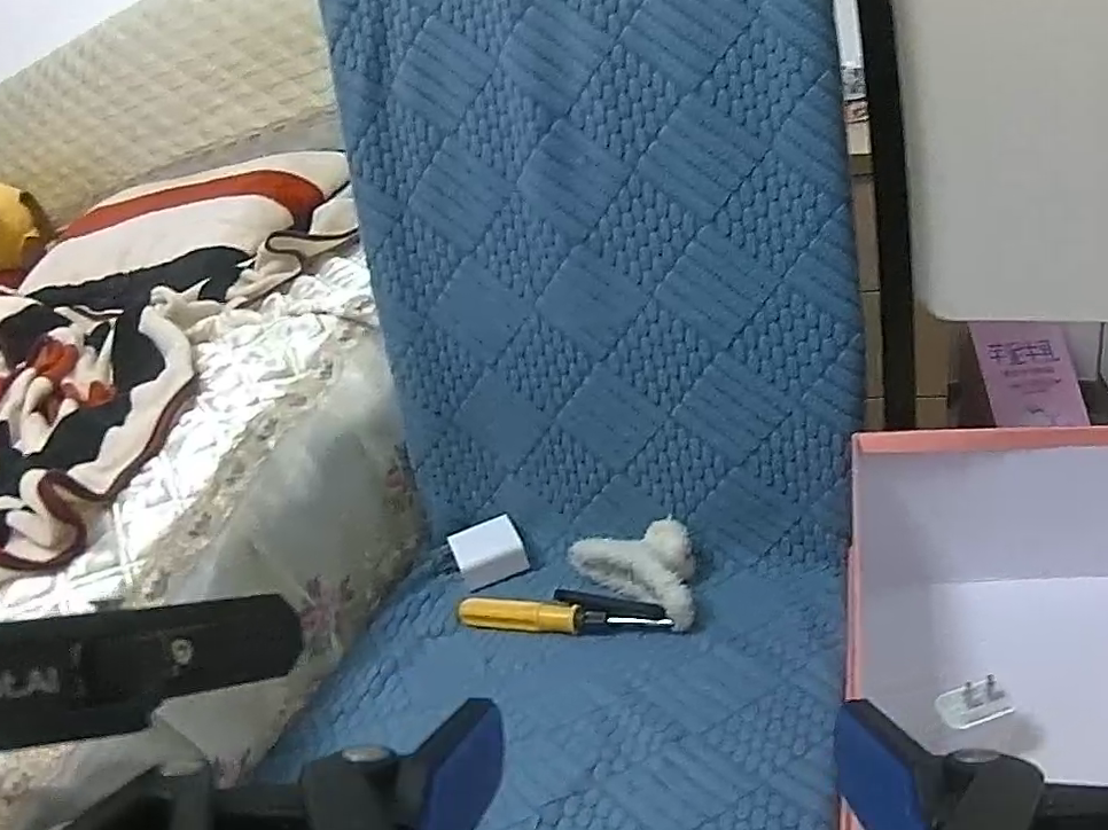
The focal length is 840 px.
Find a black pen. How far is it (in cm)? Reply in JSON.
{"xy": [608, 603], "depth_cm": 55.9}
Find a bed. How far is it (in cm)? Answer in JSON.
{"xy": [80, 516], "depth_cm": 46.0}
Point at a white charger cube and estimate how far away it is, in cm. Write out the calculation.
Location: (490, 550)
Edges: (456, 566), (523, 540)
Size in the image = sqrt((523 - 456)^2 + (566 - 540)^2) = 72 px
Real size: about 5.5 cm
Depth = focal length * real size / size in the image = 840 * 5.5 / 72 = 64.2 cm
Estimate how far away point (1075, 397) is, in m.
1.09
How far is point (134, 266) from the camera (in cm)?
93.5
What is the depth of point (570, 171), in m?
0.49
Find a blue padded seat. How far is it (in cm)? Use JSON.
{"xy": [642, 721], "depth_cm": 49.9}
